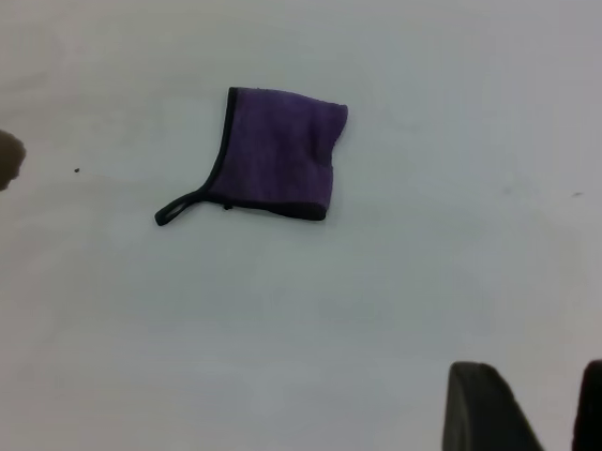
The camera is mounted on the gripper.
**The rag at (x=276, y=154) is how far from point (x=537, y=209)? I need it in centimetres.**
The actual distance between point (x=537, y=209) and the rag at (x=276, y=154) is close to 23.0 cm.

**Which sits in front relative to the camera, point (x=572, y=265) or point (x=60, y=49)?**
In the comparison between point (x=572, y=265) and point (x=60, y=49), the closer to the camera is point (x=572, y=265).

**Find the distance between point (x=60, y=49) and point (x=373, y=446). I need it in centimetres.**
The direct distance between point (x=60, y=49) and point (x=373, y=446) works out to 48.0 cm.

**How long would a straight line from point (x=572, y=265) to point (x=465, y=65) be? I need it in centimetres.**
The Euclidean distance from point (x=572, y=265) to point (x=465, y=65) measures 22.9 cm.

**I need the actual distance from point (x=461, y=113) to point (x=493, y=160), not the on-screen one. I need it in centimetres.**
The vector from point (x=461, y=113) to point (x=493, y=160) has a length of 5.9 cm.

